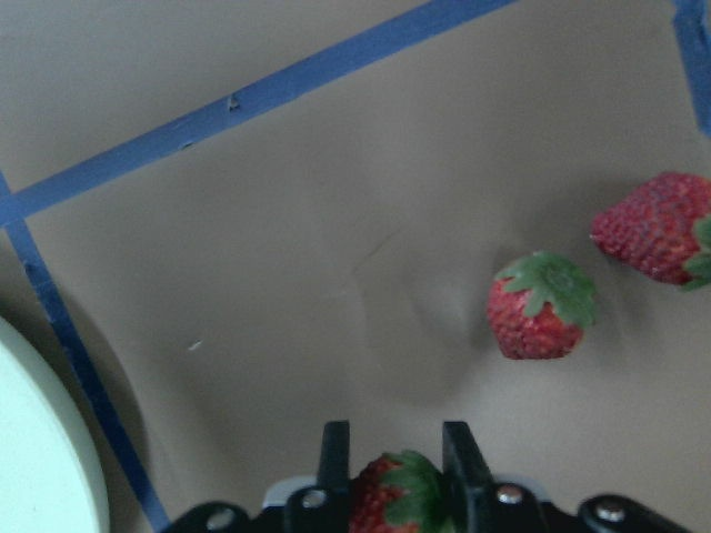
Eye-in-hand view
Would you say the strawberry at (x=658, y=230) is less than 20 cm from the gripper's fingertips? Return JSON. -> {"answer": true}
